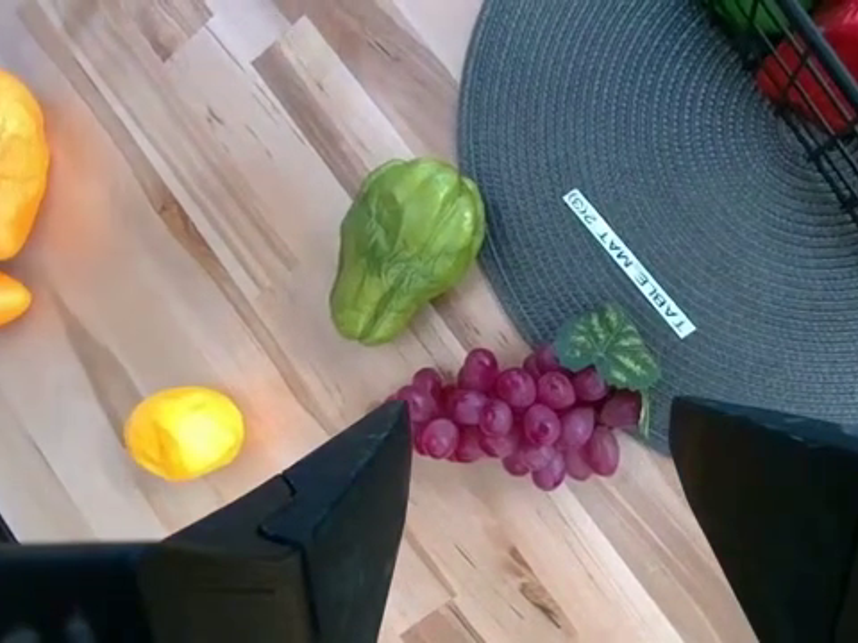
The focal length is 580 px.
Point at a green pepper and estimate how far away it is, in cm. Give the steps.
Pixel: (408, 242)
Endpoints: (352, 338), (452, 164)
Apparent size = sqrt((452 - 352)^2 + (338 - 164)^2) = 201 px
Physical size ≈ 10.1 cm
Distance from the camera = focal length * physical size / apparent size = 580 * 10.1 / 201 = 29.1 cm
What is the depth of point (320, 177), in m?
0.334
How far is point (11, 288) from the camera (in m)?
0.348
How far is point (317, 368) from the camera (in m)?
0.336
